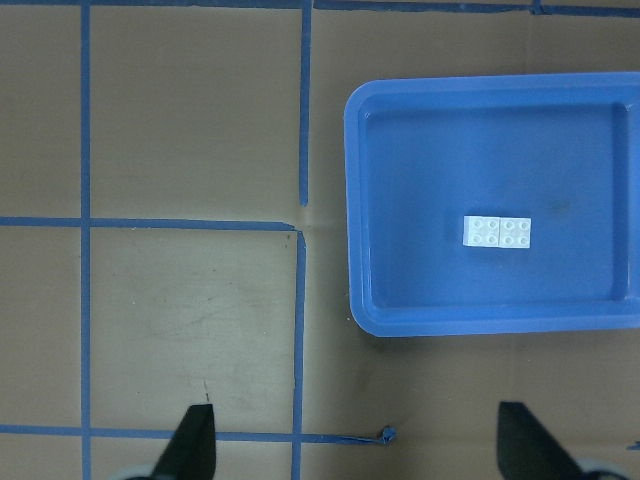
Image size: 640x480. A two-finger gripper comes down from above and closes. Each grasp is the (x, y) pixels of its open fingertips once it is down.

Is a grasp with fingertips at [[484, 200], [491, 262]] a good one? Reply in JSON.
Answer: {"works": true}

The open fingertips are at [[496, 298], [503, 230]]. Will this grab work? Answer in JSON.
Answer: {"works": false, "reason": "finger_hits_object"}

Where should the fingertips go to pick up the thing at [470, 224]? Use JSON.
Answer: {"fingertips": [[491, 255], [494, 207]]}

